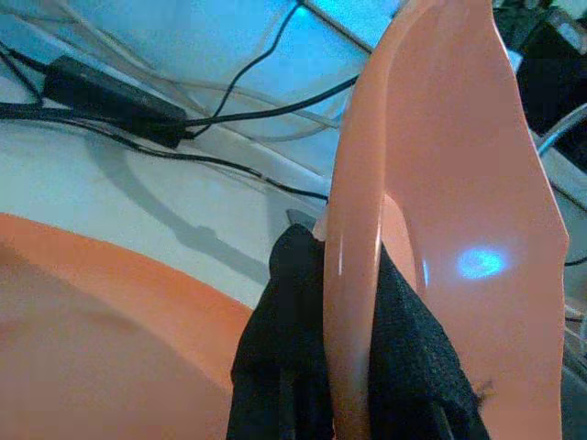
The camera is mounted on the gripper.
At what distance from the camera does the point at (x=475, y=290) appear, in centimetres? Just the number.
19.7

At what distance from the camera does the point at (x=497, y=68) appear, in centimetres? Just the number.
15.0

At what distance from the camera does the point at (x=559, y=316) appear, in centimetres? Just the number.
18.7

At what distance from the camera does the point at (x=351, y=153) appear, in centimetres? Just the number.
6.2

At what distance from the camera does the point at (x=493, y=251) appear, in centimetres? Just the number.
19.8

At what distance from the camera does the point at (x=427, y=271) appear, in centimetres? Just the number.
19.2

